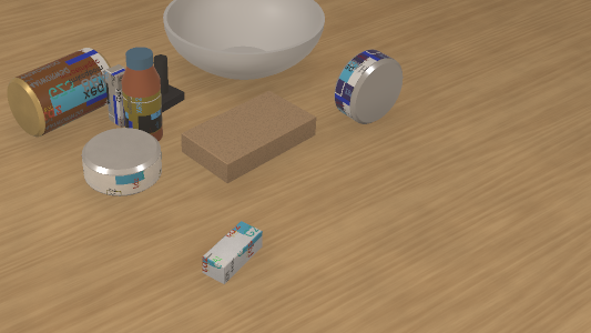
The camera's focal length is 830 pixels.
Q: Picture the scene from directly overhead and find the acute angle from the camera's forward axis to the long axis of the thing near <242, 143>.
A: approx. 42°
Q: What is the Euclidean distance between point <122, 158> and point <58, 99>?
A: approx. 12.1 cm
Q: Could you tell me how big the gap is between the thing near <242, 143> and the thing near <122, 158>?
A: approx. 3.2 cm
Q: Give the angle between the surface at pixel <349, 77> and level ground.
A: approx. 53°
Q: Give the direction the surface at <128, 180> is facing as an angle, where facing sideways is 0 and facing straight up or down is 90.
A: approx. 1°
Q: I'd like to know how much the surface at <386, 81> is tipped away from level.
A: approx. 90°
